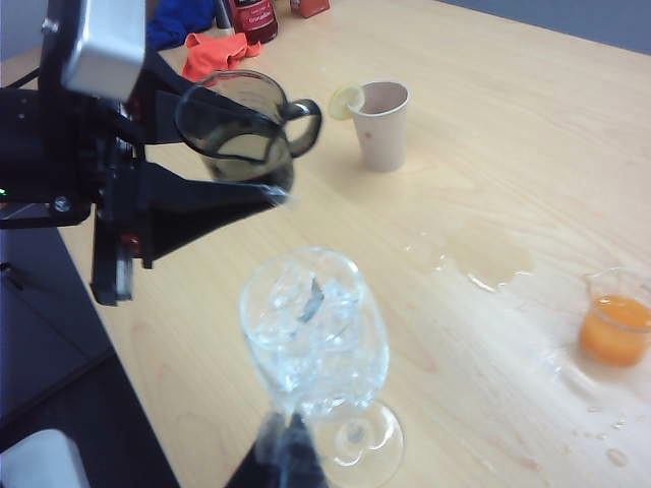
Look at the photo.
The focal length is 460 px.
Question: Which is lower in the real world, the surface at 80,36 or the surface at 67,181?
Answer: The one that's lower is the surface at 67,181.

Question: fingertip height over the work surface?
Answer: The tool tip's height over the work surface is 286mm.

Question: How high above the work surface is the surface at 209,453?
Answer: Relative to the work surface, the height of the surface at 209,453 is 0mm.

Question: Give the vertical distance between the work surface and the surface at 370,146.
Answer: Relative to the work surface, the height of the surface at 370,146 is 43mm.

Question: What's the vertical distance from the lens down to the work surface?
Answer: The camera is 378mm above the work surface.

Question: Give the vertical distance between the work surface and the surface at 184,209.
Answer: The surface at 184,209 is 238mm above the work surface.

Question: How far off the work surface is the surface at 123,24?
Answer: Relative to the work surface, the height of the surface at 123,24 is 323mm.

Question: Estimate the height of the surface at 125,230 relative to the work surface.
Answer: Measured up from the work surface, the surface at 125,230 is at 245mm.

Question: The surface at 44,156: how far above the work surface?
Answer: Measured up from the work surface, the surface at 44,156 is at 276mm.

